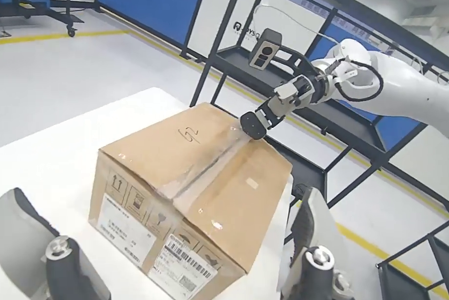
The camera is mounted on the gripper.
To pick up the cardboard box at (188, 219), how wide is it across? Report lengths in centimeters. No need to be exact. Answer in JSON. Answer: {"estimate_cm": 23}
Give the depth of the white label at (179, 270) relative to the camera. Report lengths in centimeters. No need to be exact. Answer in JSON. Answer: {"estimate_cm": 32}
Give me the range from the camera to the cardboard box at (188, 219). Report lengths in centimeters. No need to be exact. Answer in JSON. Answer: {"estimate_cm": 27}
